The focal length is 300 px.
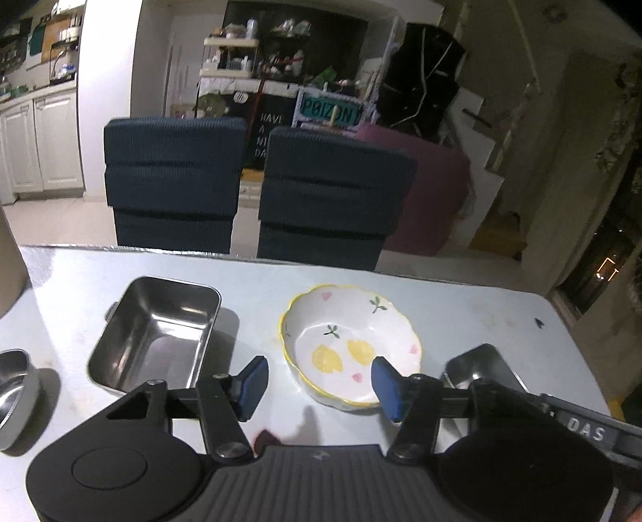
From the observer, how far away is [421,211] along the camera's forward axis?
73.23 inches

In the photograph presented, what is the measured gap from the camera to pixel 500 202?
91.09 inches

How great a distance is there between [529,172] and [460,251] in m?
1.060

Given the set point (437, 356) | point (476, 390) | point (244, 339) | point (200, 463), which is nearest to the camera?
point (200, 463)

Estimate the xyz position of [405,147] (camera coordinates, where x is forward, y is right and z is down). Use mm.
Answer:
(1555, 497, -851)

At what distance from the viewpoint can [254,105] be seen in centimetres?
152.2

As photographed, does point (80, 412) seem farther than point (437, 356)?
No

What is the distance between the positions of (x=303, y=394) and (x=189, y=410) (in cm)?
21.3

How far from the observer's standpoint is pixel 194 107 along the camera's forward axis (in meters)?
1.557

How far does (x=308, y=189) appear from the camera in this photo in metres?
0.717

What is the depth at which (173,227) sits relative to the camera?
0.744 m

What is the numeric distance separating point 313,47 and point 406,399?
215.7cm

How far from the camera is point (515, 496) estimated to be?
3.8cm

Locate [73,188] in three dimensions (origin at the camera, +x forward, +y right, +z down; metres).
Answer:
(1.577, -1.864, -0.794)

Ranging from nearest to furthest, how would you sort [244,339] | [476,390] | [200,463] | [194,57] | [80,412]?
1. [200,463]
2. [476,390]
3. [80,412]
4. [244,339]
5. [194,57]

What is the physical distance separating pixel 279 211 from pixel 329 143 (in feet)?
0.714

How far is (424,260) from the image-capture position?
6.675 feet

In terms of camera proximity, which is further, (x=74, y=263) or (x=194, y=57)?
(x=194, y=57)

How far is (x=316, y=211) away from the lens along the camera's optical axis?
2.506 feet

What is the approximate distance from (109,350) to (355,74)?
7.149 feet

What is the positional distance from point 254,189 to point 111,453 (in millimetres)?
1977

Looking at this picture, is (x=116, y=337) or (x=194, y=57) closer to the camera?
(x=116, y=337)

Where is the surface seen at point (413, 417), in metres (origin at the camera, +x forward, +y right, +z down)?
(0.074, 0.025, 0.034)
